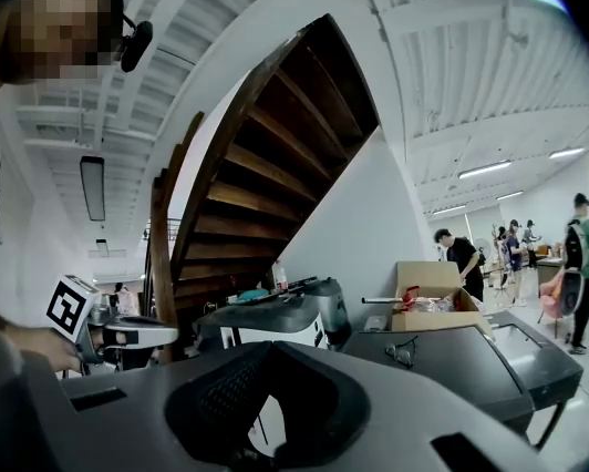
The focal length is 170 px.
the wooden staircase at x=258, y=183 depth (m): 1.29
the spot at x=390, y=140 depth (m): 1.62
the spot at x=389, y=262 depth (m): 1.55
the spot at x=153, y=279 depth (m): 1.12
the spot at x=301, y=249 depth (m): 1.99
the spot at x=338, y=188 depth (m): 1.82
